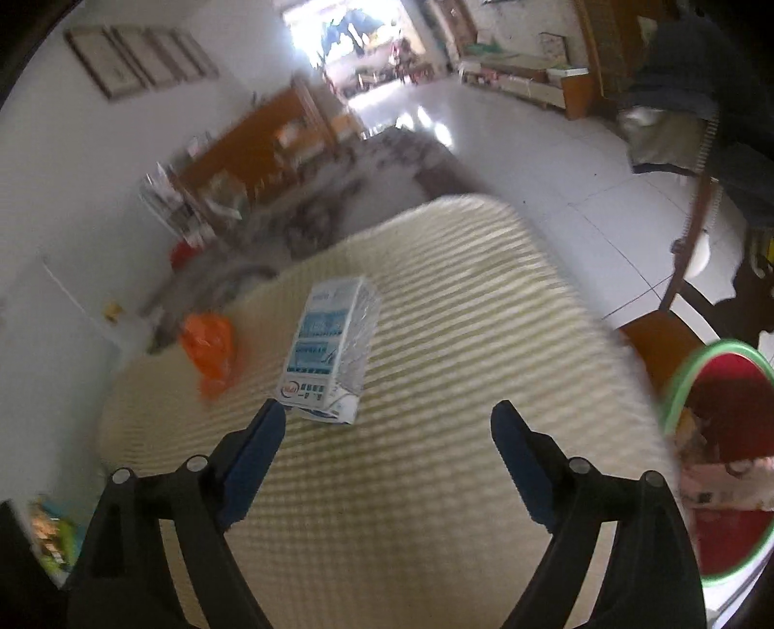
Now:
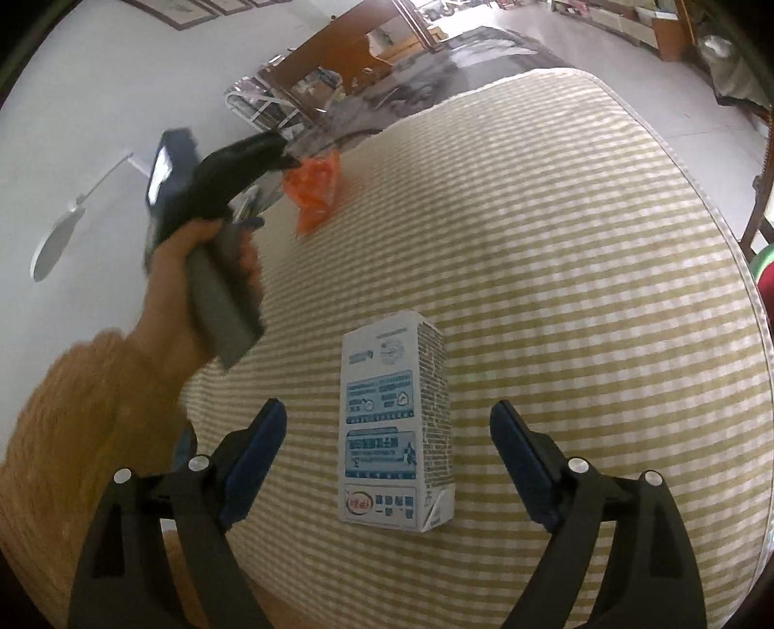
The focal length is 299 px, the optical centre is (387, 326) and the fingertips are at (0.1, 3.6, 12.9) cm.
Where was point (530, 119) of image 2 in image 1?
[429, 284]
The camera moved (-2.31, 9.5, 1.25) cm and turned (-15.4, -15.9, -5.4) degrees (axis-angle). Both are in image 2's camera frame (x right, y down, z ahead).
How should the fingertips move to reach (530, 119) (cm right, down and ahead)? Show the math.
In image 1: (429, 284)
Lens distortion: too large to triangulate
Depth ≈ 19.7 cm
Right of the camera ≈ 12.8 cm
Down from the camera ≈ -18.5 cm
From the fingertips = (right, down, depth) - fingertips = (12.8, -18.5, 19.7) - (0.1, 3.6, 12.9) = (12.7, -22.1, 6.8) cm
Would closing now pinch that exact spot? no
